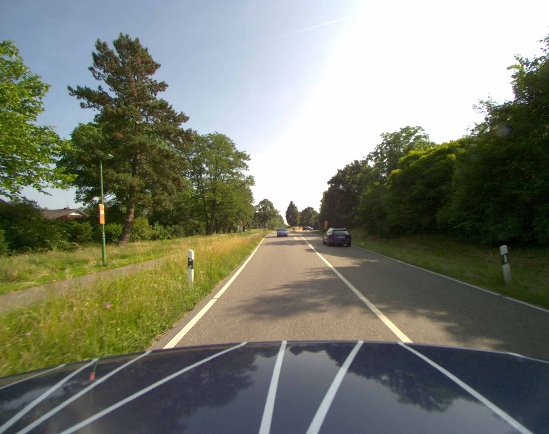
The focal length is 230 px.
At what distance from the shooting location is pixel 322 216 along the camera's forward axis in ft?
198

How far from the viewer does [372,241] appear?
2349cm

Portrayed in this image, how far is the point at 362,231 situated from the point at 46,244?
32.0 m

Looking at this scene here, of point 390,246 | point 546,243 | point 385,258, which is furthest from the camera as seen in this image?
point 390,246

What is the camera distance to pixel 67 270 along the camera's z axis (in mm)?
10432

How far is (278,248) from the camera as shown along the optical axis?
17.7 m

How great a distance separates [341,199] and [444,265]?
31036 mm

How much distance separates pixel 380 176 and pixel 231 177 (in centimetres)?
2464

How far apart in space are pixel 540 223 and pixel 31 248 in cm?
2913

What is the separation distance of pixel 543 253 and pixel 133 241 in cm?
3027

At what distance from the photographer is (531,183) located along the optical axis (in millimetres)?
8431

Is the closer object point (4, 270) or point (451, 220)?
point (4, 270)

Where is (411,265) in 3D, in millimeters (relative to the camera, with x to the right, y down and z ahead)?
(5802, 2055, 9132)

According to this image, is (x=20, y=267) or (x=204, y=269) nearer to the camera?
(x=204, y=269)

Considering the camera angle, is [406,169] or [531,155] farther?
[406,169]

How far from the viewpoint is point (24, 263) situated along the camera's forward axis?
34.1 ft

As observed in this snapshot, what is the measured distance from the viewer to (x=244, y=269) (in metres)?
9.19

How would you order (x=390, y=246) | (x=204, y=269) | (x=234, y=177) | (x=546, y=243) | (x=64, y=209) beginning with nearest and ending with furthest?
(x=204, y=269) → (x=546, y=243) → (x=390, y=246) → (x=234, y=177) → (x=64, y=209)

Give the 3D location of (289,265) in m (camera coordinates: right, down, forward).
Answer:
(0.71, 2.11, 9.68)

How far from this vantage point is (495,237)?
933 cm

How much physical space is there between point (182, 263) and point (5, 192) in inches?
330

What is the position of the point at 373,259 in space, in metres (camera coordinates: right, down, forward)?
(5.17, 2.21, 11.39)

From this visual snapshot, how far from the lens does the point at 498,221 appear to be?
959cm
